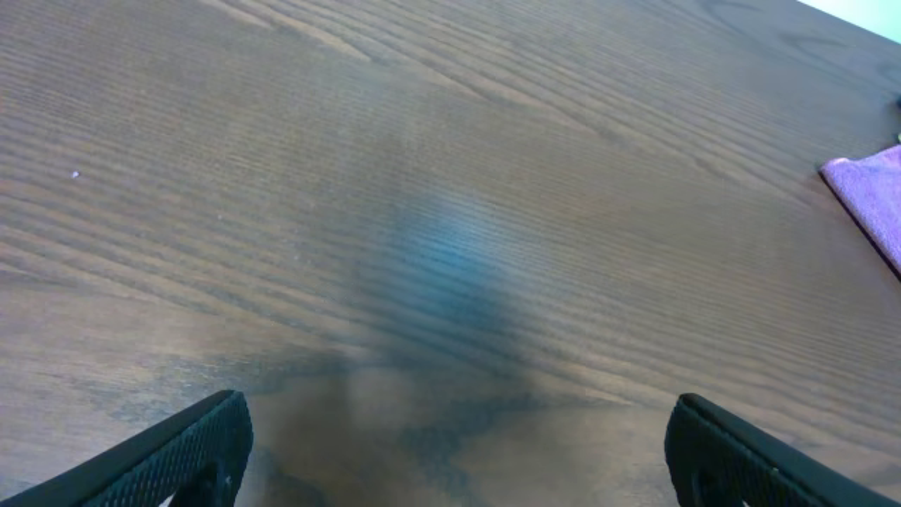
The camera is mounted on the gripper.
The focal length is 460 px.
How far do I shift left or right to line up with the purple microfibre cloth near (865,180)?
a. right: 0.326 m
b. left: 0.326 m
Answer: a. right: 0.326 m
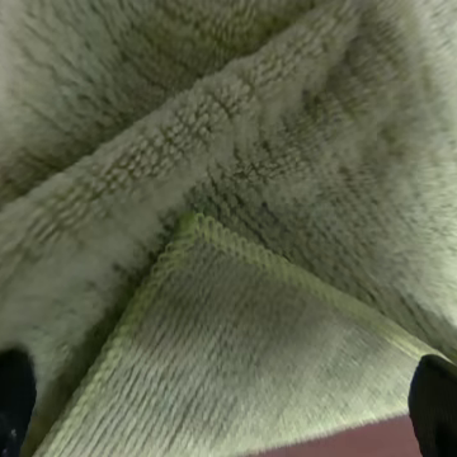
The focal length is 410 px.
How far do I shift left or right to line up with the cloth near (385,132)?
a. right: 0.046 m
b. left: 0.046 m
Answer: a. right: 0.046 m
